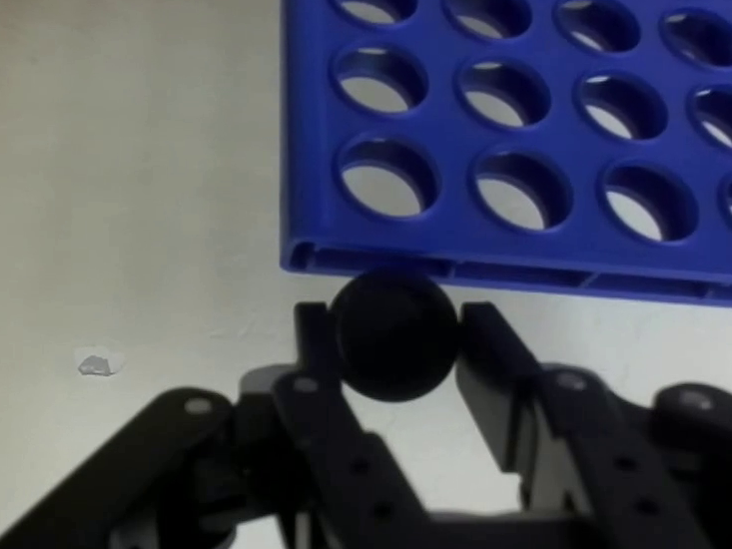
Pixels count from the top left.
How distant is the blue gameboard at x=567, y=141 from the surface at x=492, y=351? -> About 2.5 inches apart.
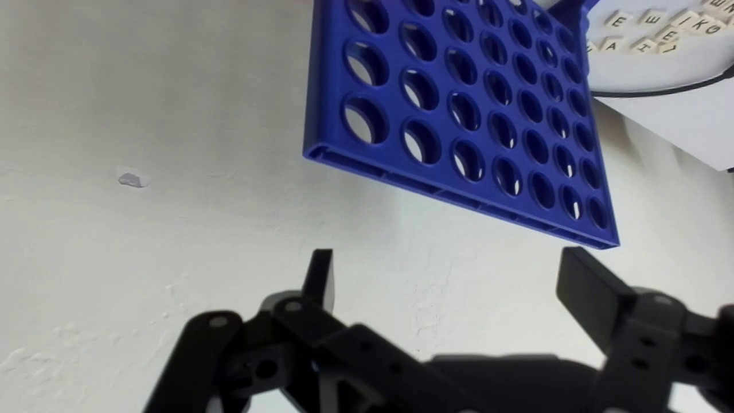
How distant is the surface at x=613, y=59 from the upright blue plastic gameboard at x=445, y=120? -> About 14.0 inches apart.
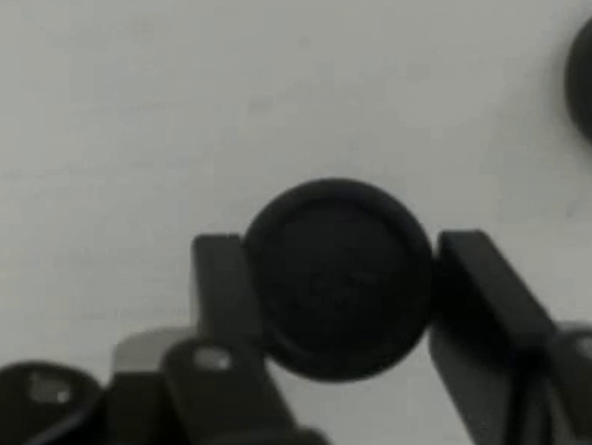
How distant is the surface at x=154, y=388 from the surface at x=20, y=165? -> About 3.1 inches apart.
